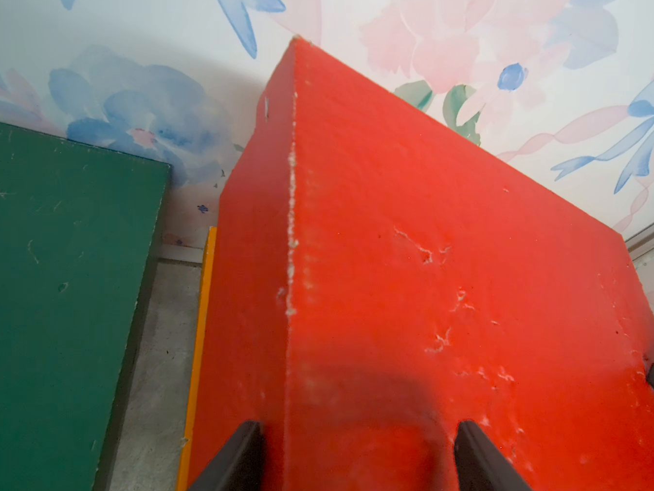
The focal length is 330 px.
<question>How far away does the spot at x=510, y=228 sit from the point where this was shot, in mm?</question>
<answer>164 mm</answer>
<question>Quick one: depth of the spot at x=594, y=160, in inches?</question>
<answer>15.8 in</answer>
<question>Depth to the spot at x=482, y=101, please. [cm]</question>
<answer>33.2 cm</answer>
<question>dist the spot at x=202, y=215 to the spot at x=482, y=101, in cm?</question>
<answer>34.8 cm</answer>
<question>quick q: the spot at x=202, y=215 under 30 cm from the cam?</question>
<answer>no</answer>
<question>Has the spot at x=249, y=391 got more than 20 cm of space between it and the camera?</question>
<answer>no</answer>
